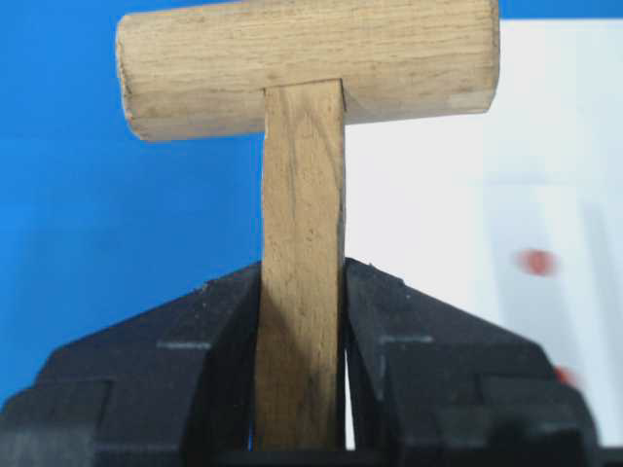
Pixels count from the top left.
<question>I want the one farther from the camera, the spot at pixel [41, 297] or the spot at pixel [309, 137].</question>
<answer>the spot at pixel [41, 297]</answer>
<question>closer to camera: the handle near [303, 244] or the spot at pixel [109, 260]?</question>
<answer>the handle near [303, 244]</answer>
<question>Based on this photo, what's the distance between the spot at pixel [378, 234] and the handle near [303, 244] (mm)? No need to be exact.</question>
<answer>202 mm</answer>
